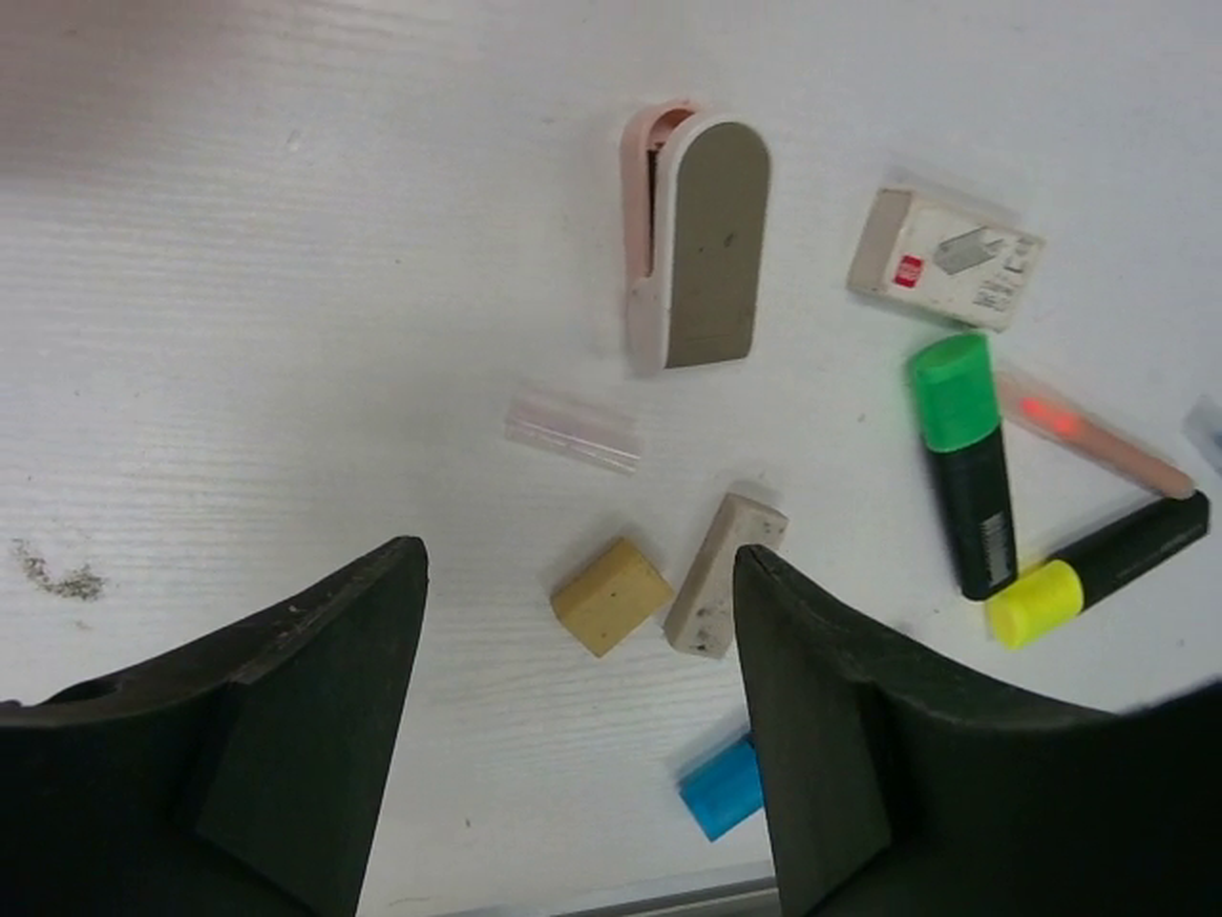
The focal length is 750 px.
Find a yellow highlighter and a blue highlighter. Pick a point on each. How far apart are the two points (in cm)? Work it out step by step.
Yellow highlighter: at (1100, 568), depth ≈ 28.9 cm
Blue highlighter: at (722, 784), depth ≈ 27.1 cm
Gap across the image ≈ 16.9 cm
Depth gap = 28.9 - 27.1 = 1.8 cm
Straight-line distance = √(gap across the image² + depth gap²) = √(16.9² + 1.8²) = 17.0 cm
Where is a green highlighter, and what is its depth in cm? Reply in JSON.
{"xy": [965, 461], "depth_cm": 24.7}
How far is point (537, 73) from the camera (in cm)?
18.1
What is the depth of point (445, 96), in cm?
17.7
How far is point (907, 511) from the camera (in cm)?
26.6
